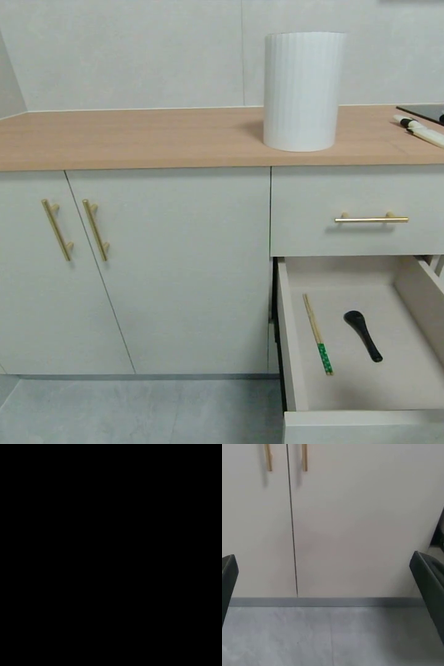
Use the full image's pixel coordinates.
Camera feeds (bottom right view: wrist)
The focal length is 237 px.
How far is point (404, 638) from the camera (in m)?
0.875
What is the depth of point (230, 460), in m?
0.548
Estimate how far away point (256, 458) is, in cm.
54.4
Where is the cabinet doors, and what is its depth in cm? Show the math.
Pixel: (294, 518)
Endpoints: (293, 518), (438, 518)
Apparent span = 438 - 293 = 145 px
Real span ≈ 40.0 cm
Distance from the camera = focal length · real span / apparent span = 237 · 40.0 / 145 = 65.4 cm
